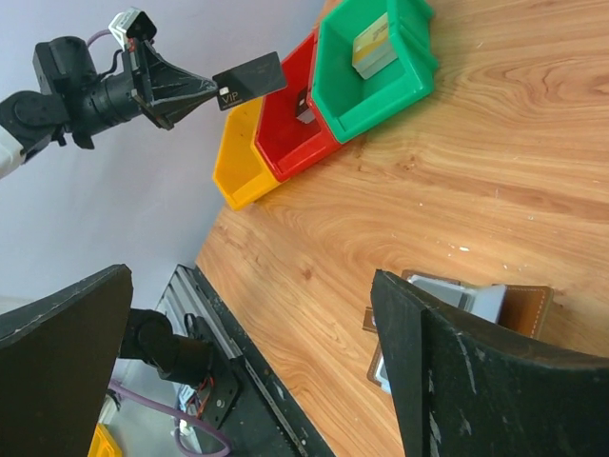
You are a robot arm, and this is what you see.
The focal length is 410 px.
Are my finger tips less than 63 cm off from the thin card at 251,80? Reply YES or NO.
YES.
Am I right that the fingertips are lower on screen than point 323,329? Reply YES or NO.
NO.
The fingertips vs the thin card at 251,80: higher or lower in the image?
Lower.
